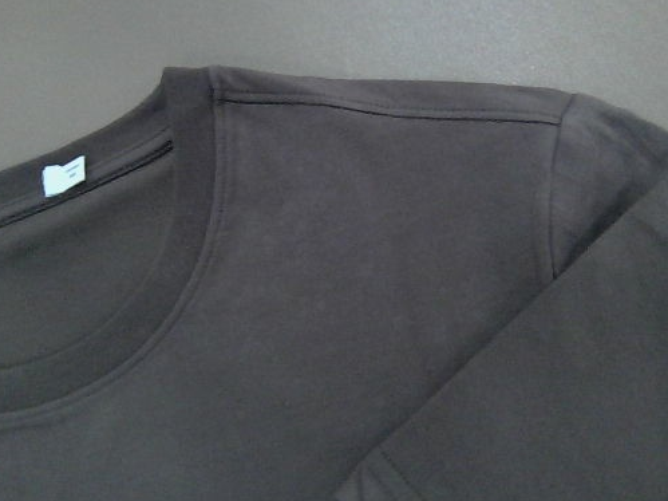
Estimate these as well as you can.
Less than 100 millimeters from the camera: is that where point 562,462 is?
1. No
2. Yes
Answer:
1
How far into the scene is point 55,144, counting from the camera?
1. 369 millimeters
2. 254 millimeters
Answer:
2
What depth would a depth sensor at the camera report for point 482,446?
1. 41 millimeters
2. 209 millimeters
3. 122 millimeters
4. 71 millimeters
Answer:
2
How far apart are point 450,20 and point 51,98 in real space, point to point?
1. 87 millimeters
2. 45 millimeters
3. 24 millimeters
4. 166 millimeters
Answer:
4
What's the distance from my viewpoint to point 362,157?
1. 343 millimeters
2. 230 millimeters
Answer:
2
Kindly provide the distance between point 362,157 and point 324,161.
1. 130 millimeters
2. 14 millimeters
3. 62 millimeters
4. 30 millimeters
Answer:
2
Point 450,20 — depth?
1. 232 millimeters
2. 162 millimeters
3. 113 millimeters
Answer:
1
